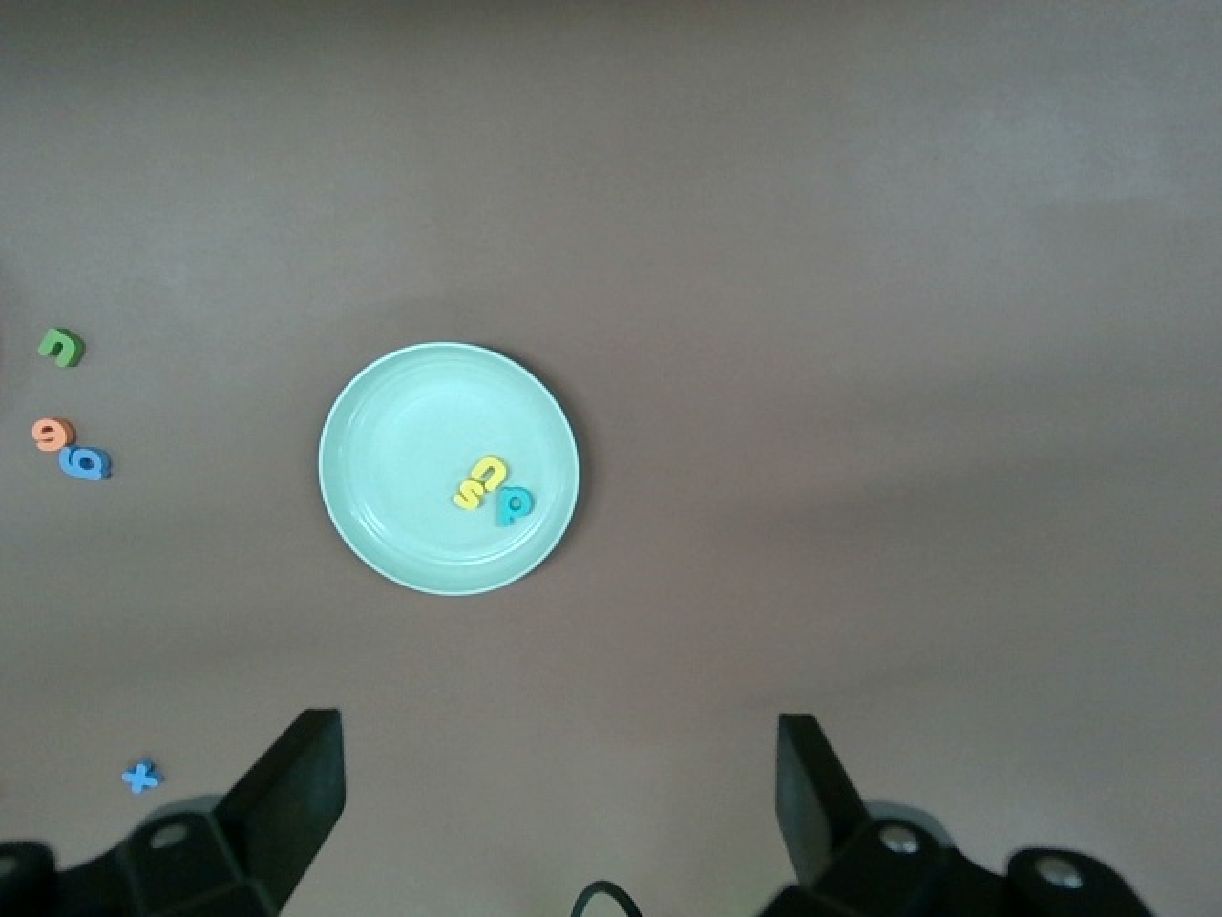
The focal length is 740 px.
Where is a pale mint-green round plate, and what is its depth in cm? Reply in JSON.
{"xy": [430, 409], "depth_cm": 57.4}
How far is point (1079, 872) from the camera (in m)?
0.094
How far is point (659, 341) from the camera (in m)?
0.571
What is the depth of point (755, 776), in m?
0.658
